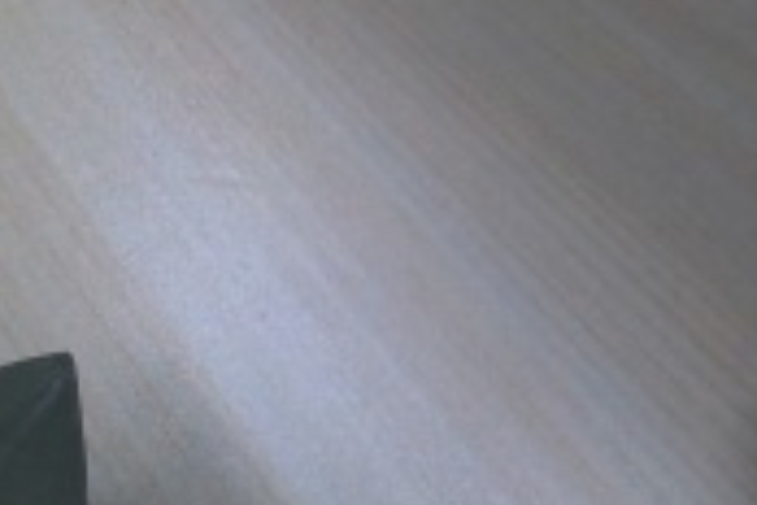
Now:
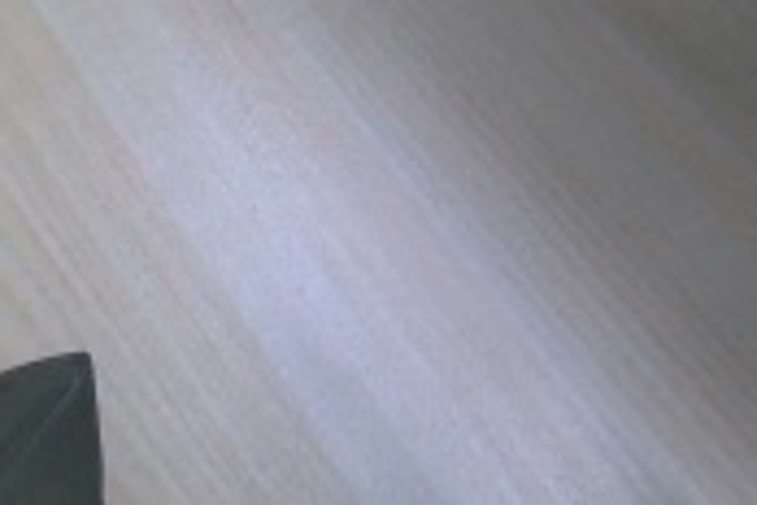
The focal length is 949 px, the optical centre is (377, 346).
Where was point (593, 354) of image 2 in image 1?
[635, 380]
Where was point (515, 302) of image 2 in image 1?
[532, 320]
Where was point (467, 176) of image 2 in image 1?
[462, 176]
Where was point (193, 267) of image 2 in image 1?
[126, 292]
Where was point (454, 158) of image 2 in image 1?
[445, 157]
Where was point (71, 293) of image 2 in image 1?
out of view
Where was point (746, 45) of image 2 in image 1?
out of view
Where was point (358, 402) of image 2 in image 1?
[341, 450]
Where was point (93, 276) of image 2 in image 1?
out of view
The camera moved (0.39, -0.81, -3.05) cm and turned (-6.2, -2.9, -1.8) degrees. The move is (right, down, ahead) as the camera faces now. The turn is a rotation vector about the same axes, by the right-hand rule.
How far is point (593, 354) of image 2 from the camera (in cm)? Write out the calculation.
Match in image 1: (635, 380)
Lens distortion: small
Corrected for the turn = (635, 380) rotated by (6.2, 2.9, 1.8) degrees = (688, 286)
Shift in x = 688 − 593 = 95 px
Pixels from centre = 688 − 377 = 311 px
Depth = (focal length × move right − pixels from centre × move ahead) ÷ shift = (949 × 0.39 − 311 × (-3.05)) ÷ 95 = (370.11 − (-948.55)) ÷ 95 = 1318.66 ÷ 95 = 13.9 cm
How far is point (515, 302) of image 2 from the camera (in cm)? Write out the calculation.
Match in image 1: (532, 320)
Lens distortion: small
Corrected for the turn = (532, 320) rotated by (6.2, 2.9, 1.8) degrees = (586, 222)
Shift in y = 222 − 302 = -80 px
Pixels from centre = 222 − 346 = -124 px
Depth = (focal length × move down − pixels from centre × move ahead) ÷ shift = (949 × (-0.81) − (-124) × (-3.05)) ÷ (-80) = (-768.69 − 378.2) ÷ (-80) = -1146.89 ÷ (-80) = 14.3 cm
